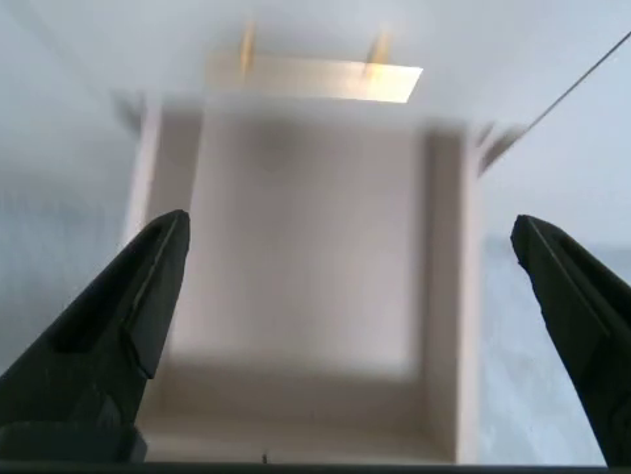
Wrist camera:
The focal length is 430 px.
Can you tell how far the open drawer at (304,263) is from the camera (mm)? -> 560
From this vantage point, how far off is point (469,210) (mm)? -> 443
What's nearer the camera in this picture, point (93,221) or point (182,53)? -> point (182,53)
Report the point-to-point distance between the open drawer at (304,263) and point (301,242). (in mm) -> 28
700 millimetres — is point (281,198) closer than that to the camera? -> yes
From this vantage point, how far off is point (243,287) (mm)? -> 552
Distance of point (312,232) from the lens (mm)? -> 567
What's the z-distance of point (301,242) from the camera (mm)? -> 564
